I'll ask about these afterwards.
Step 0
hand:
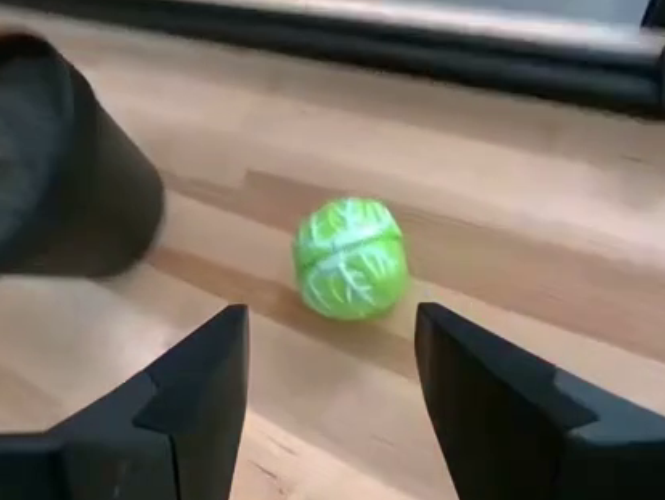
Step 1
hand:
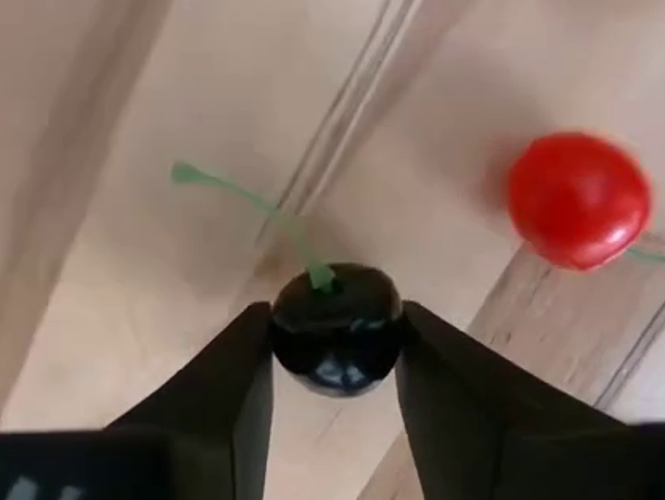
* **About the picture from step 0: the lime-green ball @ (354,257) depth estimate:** 21.3 cm
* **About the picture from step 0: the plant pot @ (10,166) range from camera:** 23.7 cm
